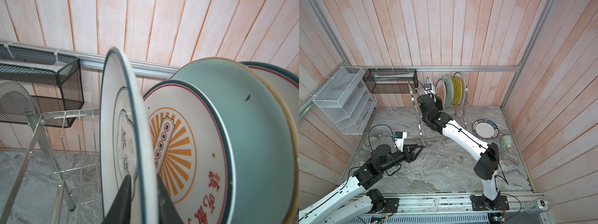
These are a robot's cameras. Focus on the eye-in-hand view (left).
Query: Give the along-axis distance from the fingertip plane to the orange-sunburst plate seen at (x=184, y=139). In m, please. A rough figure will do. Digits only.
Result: 0.05
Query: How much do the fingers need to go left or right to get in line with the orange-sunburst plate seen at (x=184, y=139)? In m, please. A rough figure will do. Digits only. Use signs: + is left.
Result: -0.05
